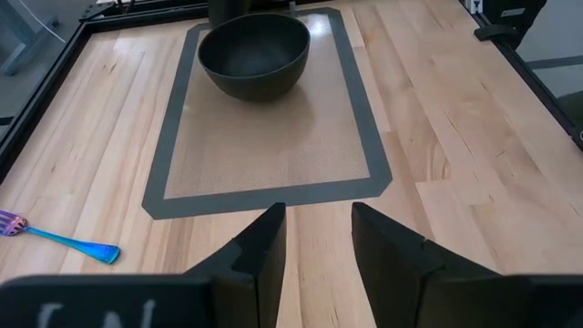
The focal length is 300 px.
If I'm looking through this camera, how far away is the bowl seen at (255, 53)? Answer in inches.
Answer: It's roughly 17.8 in from the lens.
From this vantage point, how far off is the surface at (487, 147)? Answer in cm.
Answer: The camera is 35.0 cm from the surface at (487, 147).
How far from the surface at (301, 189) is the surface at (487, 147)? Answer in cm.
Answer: It's about 22.8 cm.
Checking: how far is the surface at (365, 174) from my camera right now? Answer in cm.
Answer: I'd estimate 34.4 cm.
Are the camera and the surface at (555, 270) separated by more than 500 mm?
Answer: No
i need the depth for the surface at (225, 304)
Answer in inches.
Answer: Its depth is about 1.7 in.
